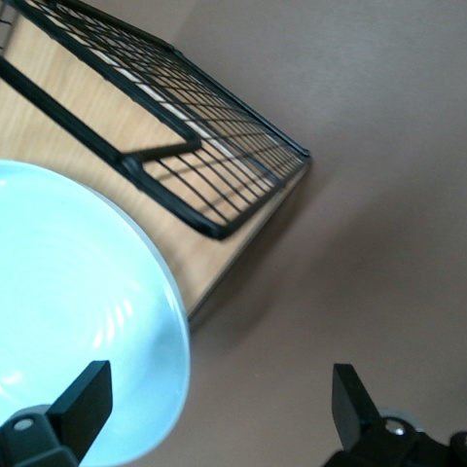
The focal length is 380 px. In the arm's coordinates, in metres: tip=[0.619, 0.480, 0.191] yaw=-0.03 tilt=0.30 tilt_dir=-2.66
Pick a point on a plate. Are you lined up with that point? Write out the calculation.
Plate: at (54, 284)
Where the gripper would land: (293, 245)
Gap right in the image ≈ -0.110 m
Gap up in the image ≈ 0.019 m (measured in the arm's xy plane; from this camera angle, the point appears below the landing spot)
Image right, in the arm's axes = (cos(yaw), sin(yaw)) = (cos(-0.03), sin(-0.03)) = (1.000, -0.030)
Image up, in the arm's axes = (-sin(yaw), cos(yaw)) = (0.030, 1.000)
Move = gap right · image right + gap up · image up = -0.110 · (1.000, -0.030) + 0.019 · (0.030, 1.000) = (-0.109, 0.022) m
Goal = tip + move = (0.619, 0.480) + (-0.109, 0.022) = (0.510, 0.502) m
Distance to move = √((-0.109)² + 0.022²) = 0.111 m
Lined up (within 0.02 m)? 0.111 ≥ 0.02, so no
